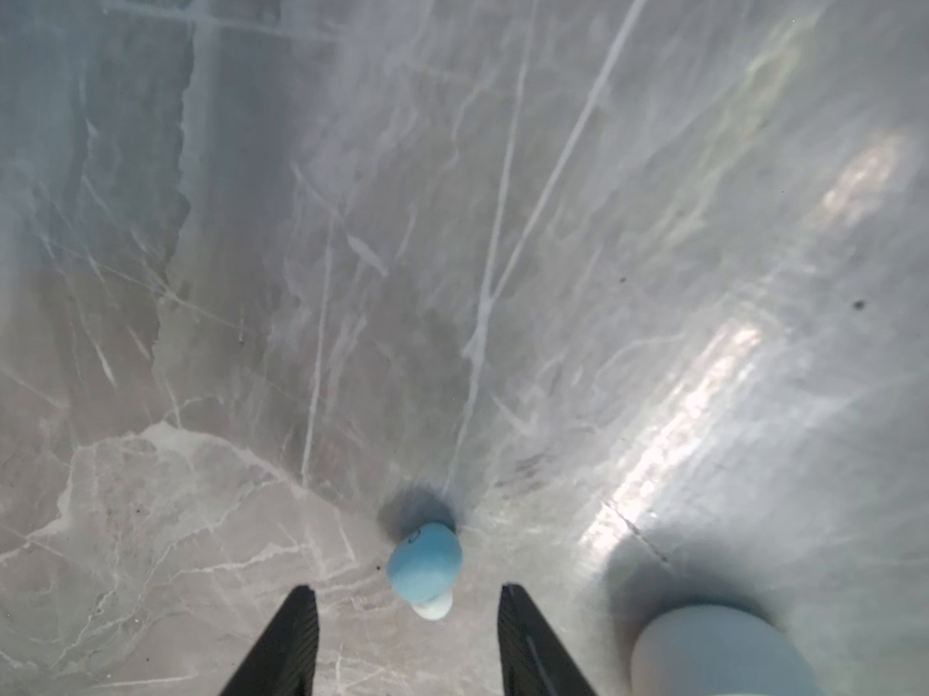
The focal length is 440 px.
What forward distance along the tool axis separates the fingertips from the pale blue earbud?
Approximately 14mm

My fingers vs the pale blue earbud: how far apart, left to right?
Right by 5mm

